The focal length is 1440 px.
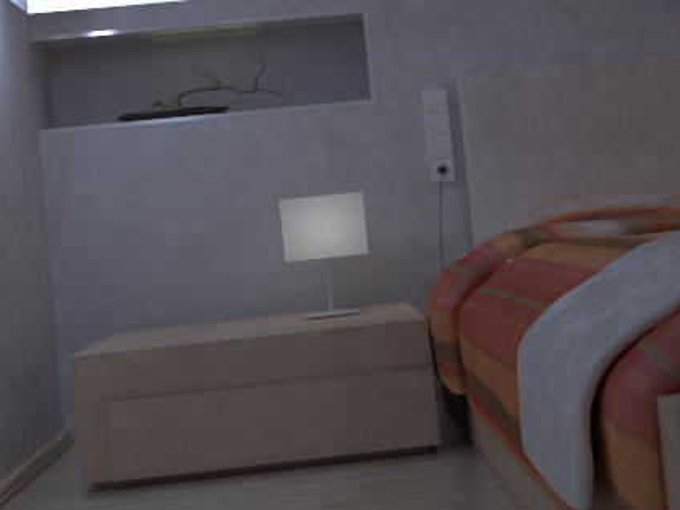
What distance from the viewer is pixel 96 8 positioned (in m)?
4.41

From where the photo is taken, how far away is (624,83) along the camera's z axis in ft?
14.2

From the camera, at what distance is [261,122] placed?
14.5 feet

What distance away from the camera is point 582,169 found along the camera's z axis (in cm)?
434

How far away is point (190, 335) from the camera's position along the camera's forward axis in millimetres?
3776

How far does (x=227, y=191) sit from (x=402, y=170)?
0.54 metres

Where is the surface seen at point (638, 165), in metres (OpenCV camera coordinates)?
(0.91, -0.27, 4.34)

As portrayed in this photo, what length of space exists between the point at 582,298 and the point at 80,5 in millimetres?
2804

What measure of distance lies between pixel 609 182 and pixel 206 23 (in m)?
1.33

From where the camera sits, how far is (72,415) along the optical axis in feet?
14.5

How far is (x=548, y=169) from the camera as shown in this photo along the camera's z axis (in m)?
4.34

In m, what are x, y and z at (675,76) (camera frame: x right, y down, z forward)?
(1.03, -0.55, 4.34)

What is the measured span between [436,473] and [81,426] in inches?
34.2

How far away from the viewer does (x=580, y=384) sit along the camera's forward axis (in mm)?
1638

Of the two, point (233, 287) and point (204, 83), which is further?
point (204, 83)

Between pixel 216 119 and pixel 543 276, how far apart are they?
205 cm

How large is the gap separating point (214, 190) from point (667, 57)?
4.76 ft

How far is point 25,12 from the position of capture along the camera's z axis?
14.3ft

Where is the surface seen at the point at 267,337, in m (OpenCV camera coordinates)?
(-0.17, 0.20, 3.49)
